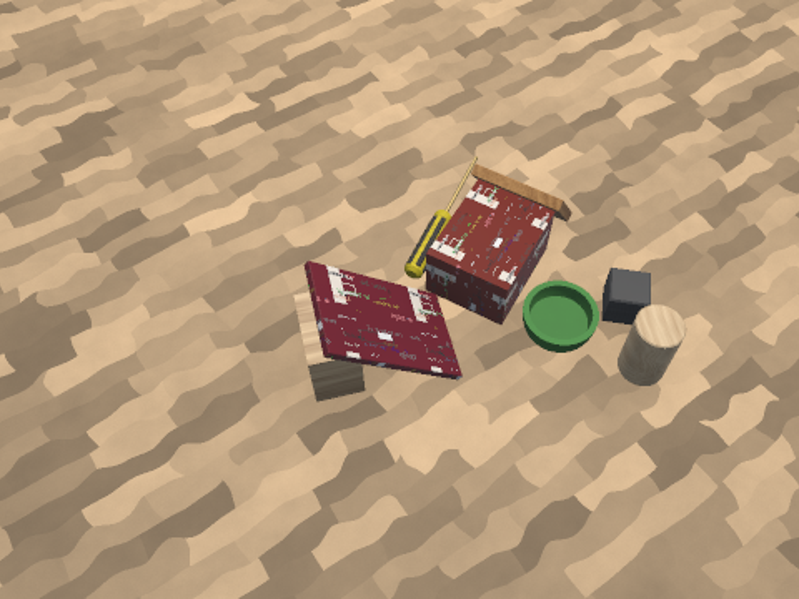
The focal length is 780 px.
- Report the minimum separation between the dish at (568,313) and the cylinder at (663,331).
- 24 millimetres
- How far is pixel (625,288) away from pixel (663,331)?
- 63 millimetres
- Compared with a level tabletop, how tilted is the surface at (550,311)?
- 0 degrees
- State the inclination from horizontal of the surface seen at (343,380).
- 90 degrees
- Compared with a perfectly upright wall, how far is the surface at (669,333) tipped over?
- 90 degrees
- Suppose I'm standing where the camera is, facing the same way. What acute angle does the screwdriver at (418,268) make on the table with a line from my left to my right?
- 65 degrees
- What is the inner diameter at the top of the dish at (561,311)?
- 49 millimetres
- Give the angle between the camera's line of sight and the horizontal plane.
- 57 degrees
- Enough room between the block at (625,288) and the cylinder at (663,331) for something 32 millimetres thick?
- nope
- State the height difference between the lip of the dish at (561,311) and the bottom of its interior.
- 13 millimetres
